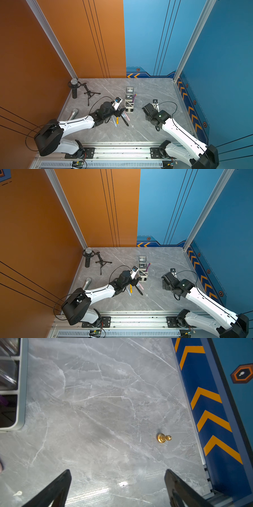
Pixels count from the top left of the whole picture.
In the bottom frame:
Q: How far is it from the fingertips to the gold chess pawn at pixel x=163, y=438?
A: Roughly 0.208 meters
